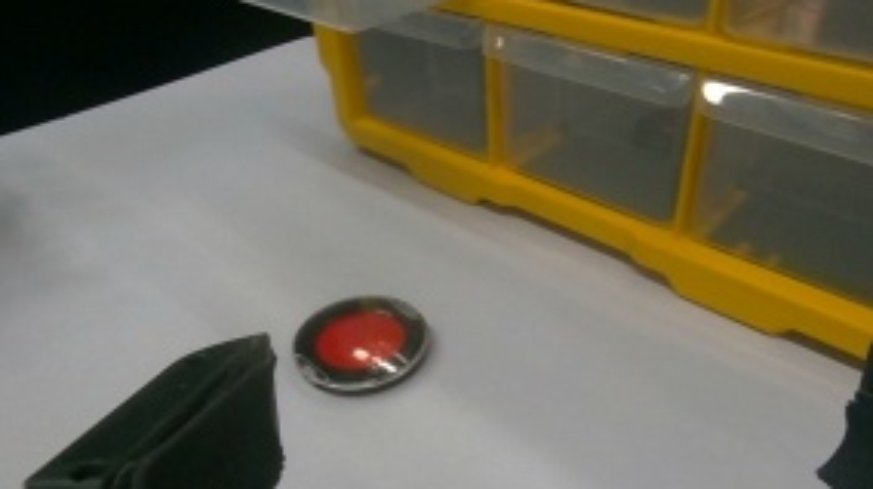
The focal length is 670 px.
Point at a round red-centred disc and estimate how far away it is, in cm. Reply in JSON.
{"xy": [361, 342], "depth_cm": 30.3}
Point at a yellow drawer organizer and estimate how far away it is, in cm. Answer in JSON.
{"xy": [813, 130], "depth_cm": 24.9}
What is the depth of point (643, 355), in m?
0.301
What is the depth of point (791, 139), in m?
0.254
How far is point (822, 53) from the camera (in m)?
0.241
